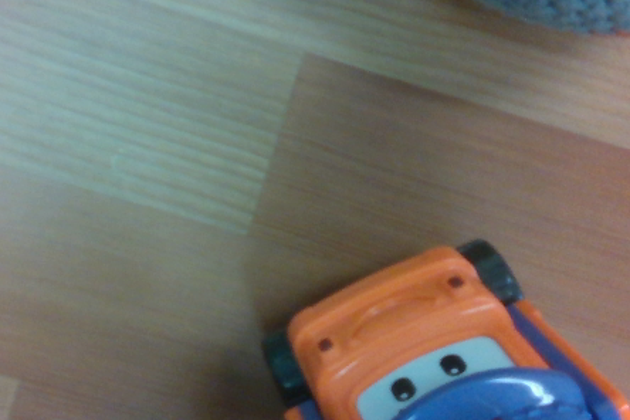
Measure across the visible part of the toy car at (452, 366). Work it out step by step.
True span: about 6.0 cm
Edge pixels: (270, 366), (592, 366)
Apparent span = 592 - 270 = 322 px
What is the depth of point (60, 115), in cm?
19.3
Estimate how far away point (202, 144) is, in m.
0.195
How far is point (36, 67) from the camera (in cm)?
19.2
